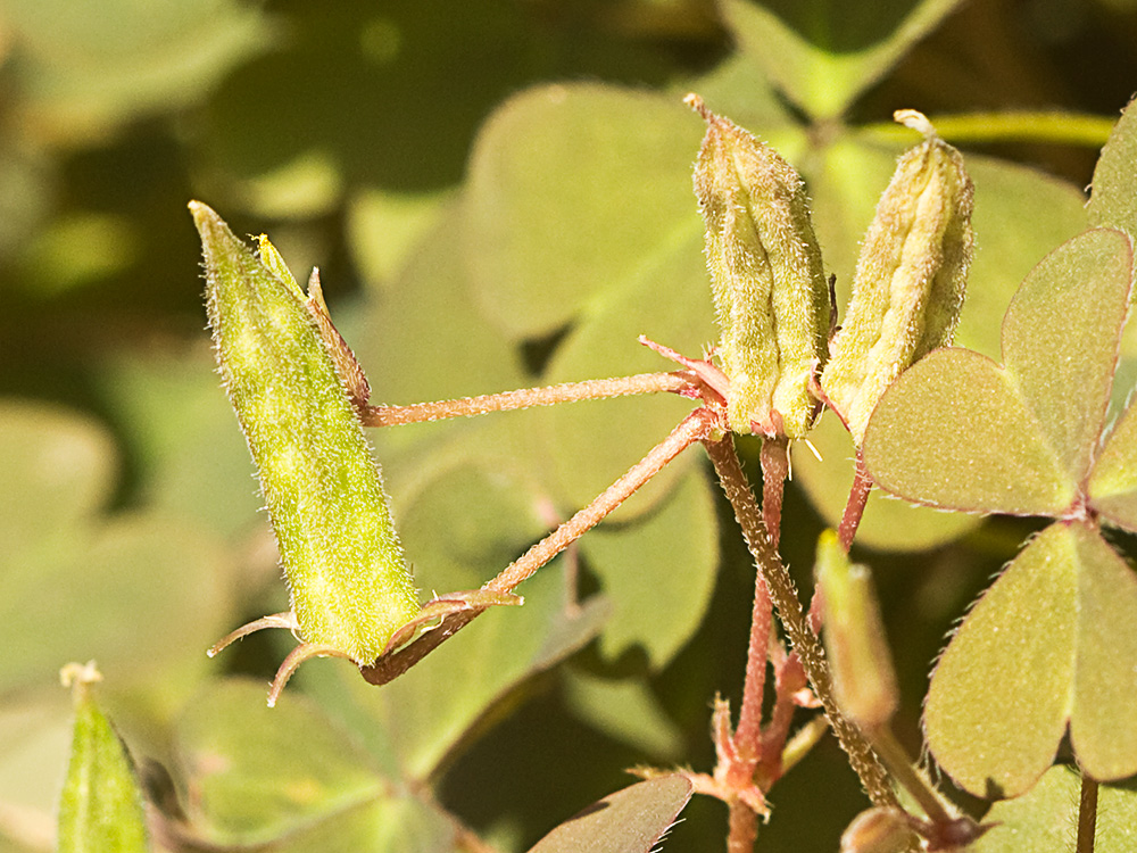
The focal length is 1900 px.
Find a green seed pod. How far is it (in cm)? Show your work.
Location: (306, 450)
Edges: (204, 205), (374, 659)
Size in pixels = √((374 - 204)² + (659 - 205)²) = 485 px
True size ≈ 1.4 cm
Depth = focal length × true size / size in pixels = 1900 × 1.4 / 485 = 5.5 cm
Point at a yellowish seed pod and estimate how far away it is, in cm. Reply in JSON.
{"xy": [762, 279], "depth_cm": 5.3}
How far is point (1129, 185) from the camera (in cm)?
5.6
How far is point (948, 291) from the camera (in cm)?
5.3
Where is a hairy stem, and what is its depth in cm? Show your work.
Location: (797, 619)
Edges: (712, 441), (882, 803)
Size in pixels = √((882 - 712)² + (803 - 441)²) = 400 px
True size ≈ 1.1 cm
Depth = focal length × true size / size in pixels = 1900 × 1.1 / 400 = 5.2 cm
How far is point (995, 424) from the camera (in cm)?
5.4
